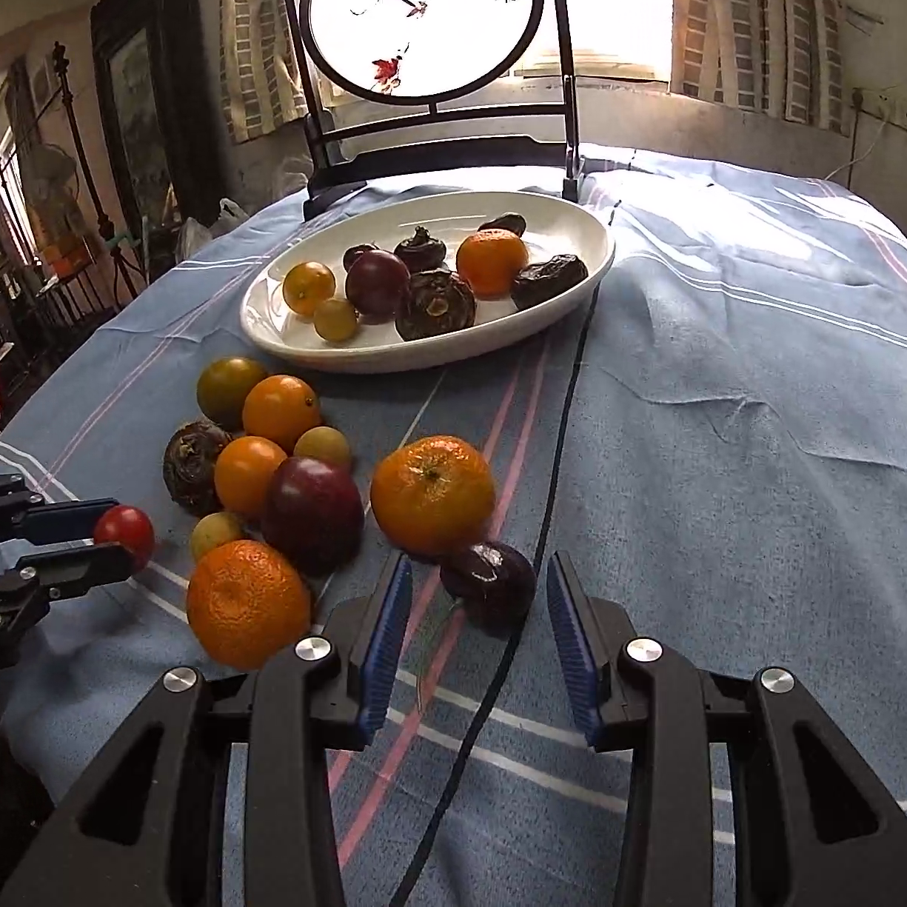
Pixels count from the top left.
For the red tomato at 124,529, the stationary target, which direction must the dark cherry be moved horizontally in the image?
Left.
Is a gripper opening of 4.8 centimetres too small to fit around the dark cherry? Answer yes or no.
No.
